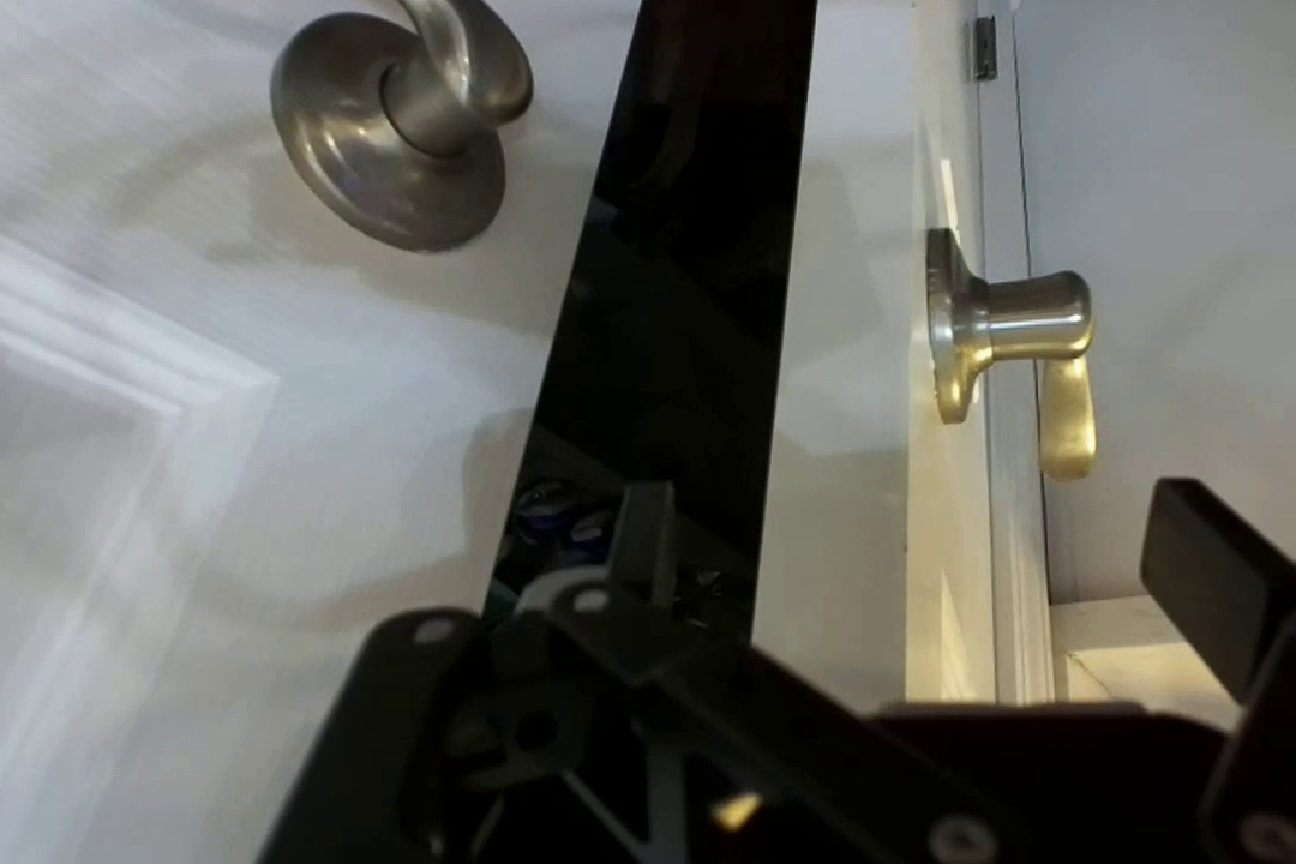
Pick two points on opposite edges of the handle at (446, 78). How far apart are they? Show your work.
Physical size ≈ 3.7 cm
Edges: (385, 78), (532, 78)
Size in the image = 532 - 385 = 147 px
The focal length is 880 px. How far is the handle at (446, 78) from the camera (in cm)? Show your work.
Distance = focal length · physical size / size in the image = 880 · 3.7 / 147 = 22.1 cm
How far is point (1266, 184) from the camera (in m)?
0.80
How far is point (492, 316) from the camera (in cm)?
25.8
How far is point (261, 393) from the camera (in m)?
0.20
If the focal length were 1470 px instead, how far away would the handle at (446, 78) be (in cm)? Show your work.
Distance = focal length · physical size / size in the image = 1470 · 3.7 / 147 = 37.0 cm
